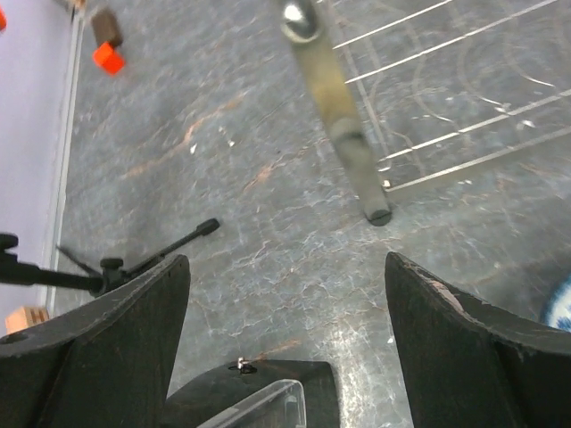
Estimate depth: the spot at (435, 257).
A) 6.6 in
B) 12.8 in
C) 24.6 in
B) 12.8 in
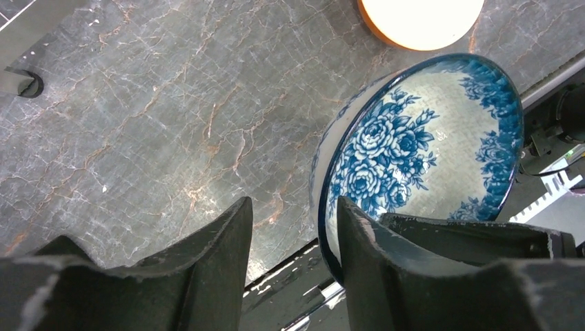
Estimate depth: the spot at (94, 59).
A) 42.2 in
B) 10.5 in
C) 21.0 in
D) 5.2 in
B) 10.5 in
